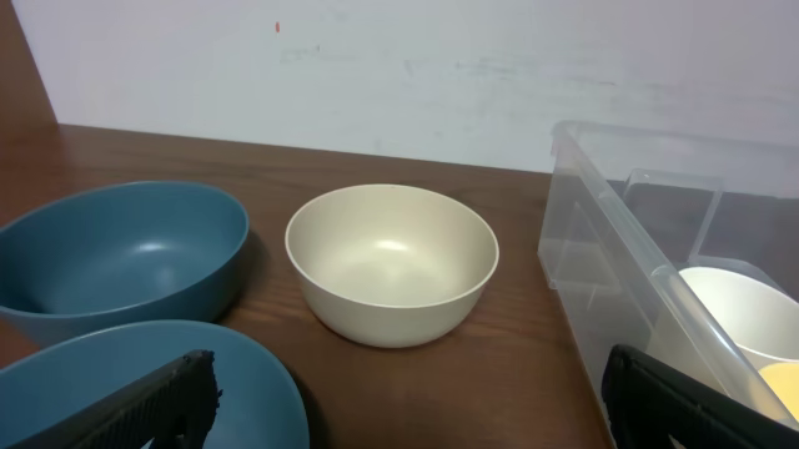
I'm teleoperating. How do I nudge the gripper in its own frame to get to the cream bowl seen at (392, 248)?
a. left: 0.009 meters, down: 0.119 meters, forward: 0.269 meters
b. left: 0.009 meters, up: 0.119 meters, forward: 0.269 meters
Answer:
a
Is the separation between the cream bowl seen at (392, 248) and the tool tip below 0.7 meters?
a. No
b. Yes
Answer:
b
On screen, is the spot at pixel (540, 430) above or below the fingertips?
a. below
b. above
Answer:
a
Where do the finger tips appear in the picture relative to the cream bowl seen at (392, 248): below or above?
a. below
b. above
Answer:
a
